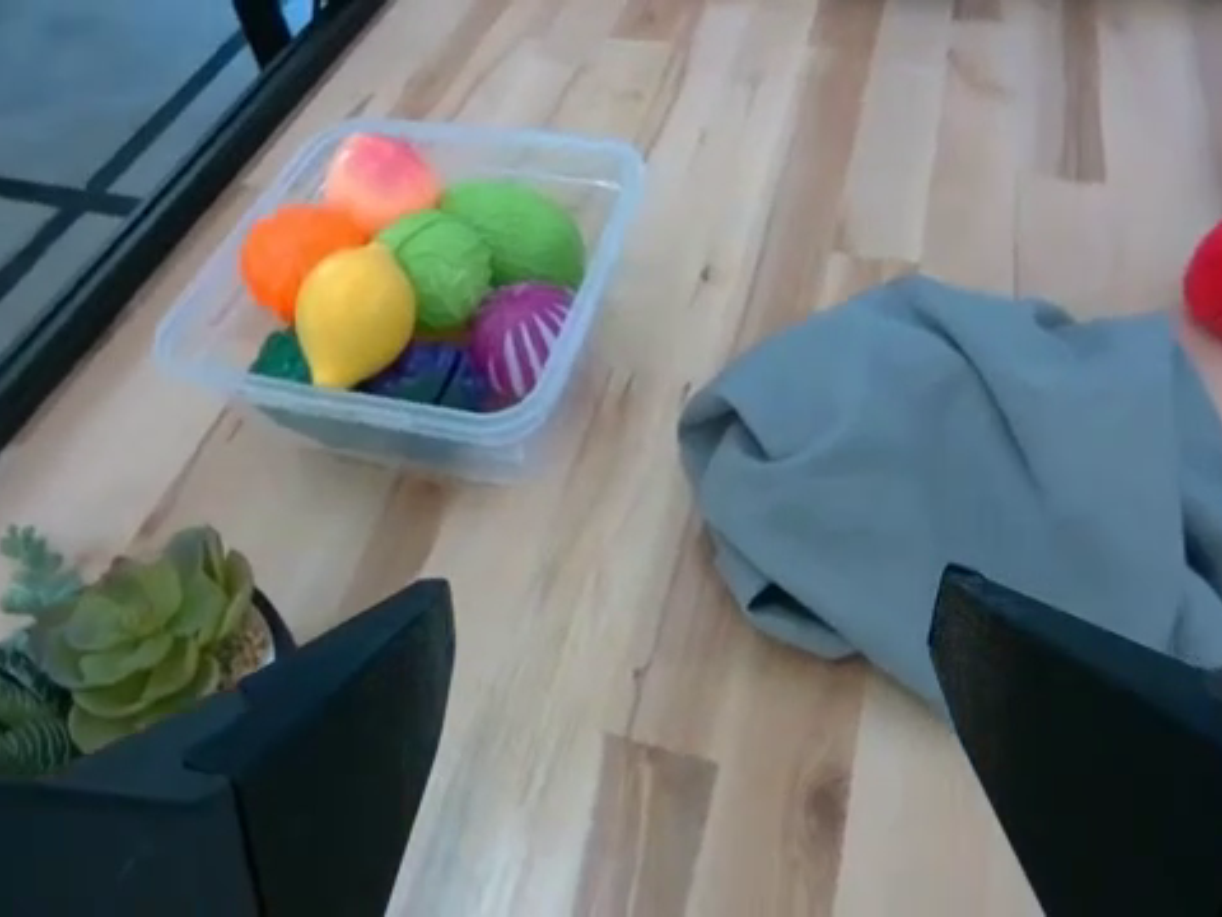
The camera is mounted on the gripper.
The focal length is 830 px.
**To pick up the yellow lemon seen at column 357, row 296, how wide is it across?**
0.044 m.

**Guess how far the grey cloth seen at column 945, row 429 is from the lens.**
0.296 m.

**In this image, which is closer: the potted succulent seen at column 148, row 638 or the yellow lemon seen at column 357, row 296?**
The potted succulent.

